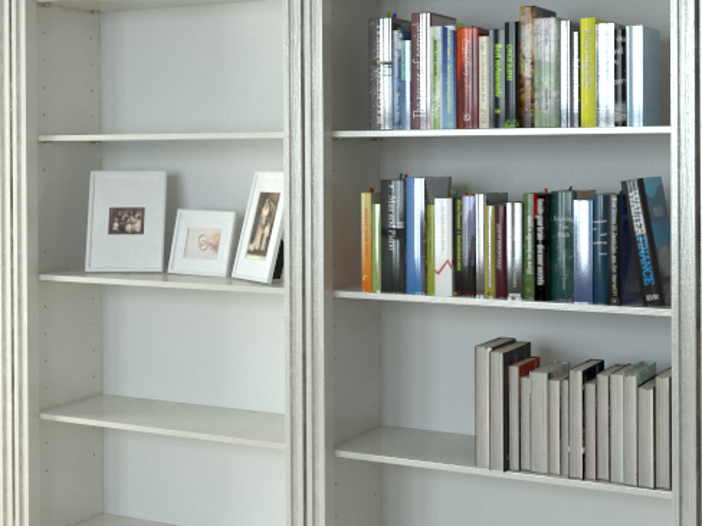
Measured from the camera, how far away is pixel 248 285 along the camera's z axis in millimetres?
3408

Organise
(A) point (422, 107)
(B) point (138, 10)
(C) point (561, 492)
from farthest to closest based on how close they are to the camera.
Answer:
(B) point (138, 10) > (C) point (561, 492) > (A) point (422, 107)

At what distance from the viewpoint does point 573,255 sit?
3.03 metres

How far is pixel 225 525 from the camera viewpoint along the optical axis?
3877 millimetres

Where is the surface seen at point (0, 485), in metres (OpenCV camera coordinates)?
(-1.03, 0.65, 3.77)

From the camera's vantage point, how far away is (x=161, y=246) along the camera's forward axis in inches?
147

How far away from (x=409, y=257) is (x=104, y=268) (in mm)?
1022

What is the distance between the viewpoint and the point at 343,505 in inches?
135

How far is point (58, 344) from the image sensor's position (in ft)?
12.6

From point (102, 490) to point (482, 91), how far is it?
1.87 metres

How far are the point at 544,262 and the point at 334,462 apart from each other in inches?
31.1

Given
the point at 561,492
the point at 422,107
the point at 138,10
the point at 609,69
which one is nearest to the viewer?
the point at 609,69

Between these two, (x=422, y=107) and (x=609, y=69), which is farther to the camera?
(x=422, y=107)

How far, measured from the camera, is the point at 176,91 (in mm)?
3838

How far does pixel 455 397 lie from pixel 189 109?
1.17 metres

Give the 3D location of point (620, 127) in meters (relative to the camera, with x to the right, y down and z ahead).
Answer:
(0.61, -0.31, 2.91)

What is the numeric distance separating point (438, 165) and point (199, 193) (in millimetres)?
781

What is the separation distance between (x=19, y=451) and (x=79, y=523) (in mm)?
365

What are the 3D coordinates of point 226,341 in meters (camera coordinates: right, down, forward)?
(-0.37, 0.23, 3.82)

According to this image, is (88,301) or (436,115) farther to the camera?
(88,301)

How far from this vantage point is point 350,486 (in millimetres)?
3454

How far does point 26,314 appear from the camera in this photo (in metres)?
3.68

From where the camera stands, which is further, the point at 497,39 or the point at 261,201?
the point at 261,201
